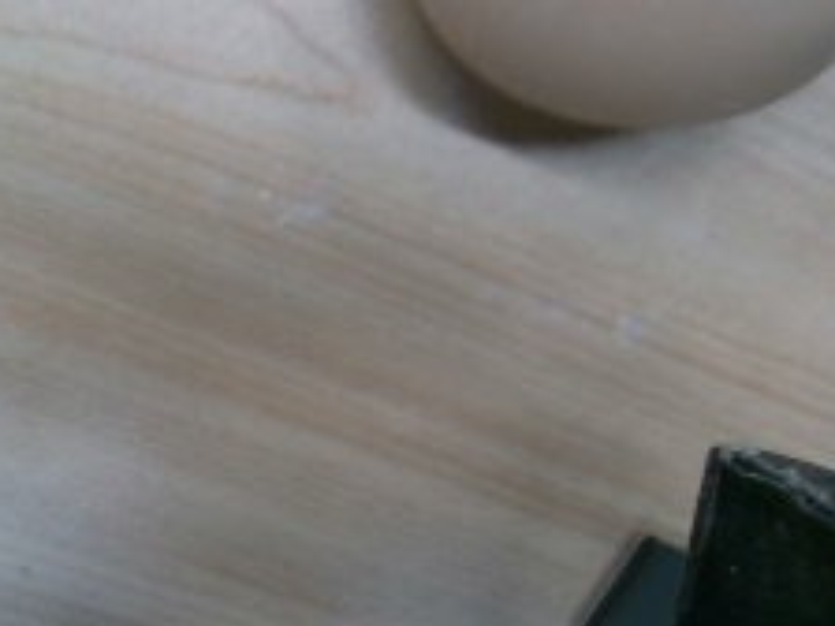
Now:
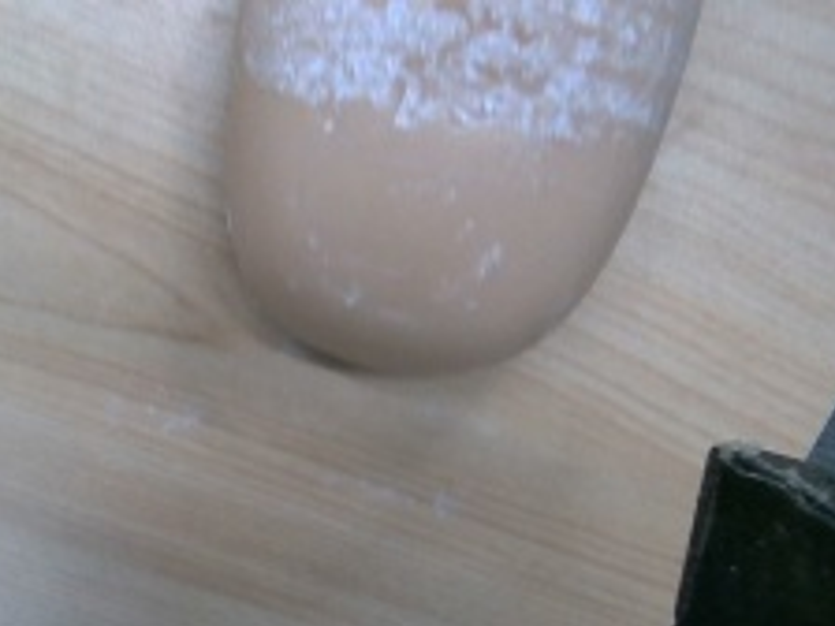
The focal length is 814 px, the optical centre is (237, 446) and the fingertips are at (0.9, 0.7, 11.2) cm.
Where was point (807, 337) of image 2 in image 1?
out of view
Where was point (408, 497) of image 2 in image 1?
[582, 320]
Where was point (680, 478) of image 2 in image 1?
out of view
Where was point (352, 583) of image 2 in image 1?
[503, 430]
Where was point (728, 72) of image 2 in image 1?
out of view
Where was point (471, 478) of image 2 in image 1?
[665, 297]
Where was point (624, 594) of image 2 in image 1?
out of view
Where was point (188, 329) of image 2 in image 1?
[317, 85]
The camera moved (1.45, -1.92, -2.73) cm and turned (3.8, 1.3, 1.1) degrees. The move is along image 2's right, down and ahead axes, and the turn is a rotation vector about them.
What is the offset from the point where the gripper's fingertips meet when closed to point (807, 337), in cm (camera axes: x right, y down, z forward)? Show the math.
Match in image 1: out of view, so can't triangulate
Depth by eye ≈ 13.2 cm
Right of the camera ≈ 9.4 cm
Down from the camera ≈ -1.8 cm
Offset = (right, down, depth) - fingertips = (9.4, -1.8, 13.2) - (0.9, 0.7, 11.2) = (8.5, -2.5, 2.0) cm
Would closing now pinch that exact spot? no
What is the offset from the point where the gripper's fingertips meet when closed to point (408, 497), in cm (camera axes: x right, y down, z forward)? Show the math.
Match in image 1: (582, 320)
Lens distortion: small
Without the rotation = (582, 320) rotated by (-3.8, -1.3, -1.1) degrees = (556, 369)
Parallax in x = 556 - 408 = 148 px
Pixels from centre = 556 - 237 = 319 px
Depth = (focal length * move right - pixels from centre * move ahead) / parallax = (814 * 1.45 - 319 * (-2.73)) / 148 = (1180.3 - (-870.87)) / 148 = 2051.17 / 148 = 13.9 cm
Right of the camera = (x - centre x) * depth / focal length = (408 - 237) * 13.9 / 814 = 2.9 cm
Down from the camera = (y - centre y) * depth / focal length = (497 - 446) * 13.9 / 814 = 0.9 cm
Offset = (right, down, depth) - fingertips = (2.9, 0.9, 13.9) - (0.9, 0.7, 11.2) = (2.0, 0.2, 2.7) cm
Would closing now pinch that exact spot? no
